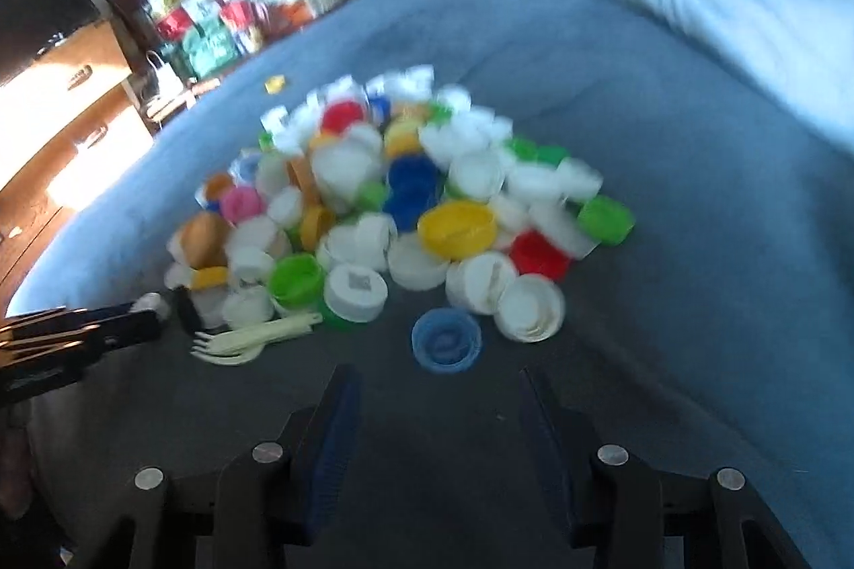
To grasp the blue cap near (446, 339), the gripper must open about 3.1 centimetres.
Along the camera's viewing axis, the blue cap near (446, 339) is 18.2 centimetres out.
